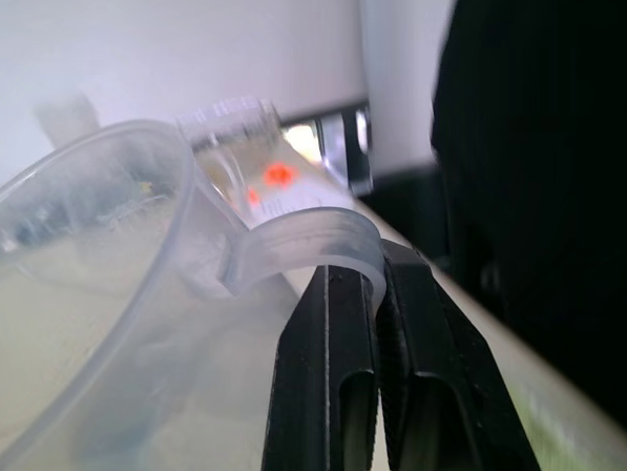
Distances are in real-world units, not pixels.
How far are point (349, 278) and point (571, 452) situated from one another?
0.209 meters

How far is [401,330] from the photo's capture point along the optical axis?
6.7 centimetres

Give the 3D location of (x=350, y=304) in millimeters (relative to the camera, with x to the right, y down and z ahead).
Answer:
(6, 12, 70)

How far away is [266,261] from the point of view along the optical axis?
0.292 feet

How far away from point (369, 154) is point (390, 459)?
93.5 centimetres

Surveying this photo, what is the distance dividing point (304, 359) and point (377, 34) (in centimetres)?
91.0

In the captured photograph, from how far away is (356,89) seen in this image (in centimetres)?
88.5

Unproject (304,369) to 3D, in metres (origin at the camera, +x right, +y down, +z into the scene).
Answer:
(-0.001, 0.020, 0.061)

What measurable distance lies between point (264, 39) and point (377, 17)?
0.243 m

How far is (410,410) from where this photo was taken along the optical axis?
63 millimetres

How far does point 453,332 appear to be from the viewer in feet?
0.220

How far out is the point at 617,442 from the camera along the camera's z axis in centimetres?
23.2

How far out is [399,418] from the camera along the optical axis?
6.5 centimetres

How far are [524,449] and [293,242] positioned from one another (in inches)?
2.07

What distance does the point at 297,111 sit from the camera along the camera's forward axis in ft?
2.801

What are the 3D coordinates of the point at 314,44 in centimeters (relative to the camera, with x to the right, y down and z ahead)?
(0.3, -37.4, 81.2)

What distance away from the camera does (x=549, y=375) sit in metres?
0.285

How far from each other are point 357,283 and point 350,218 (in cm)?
1.9
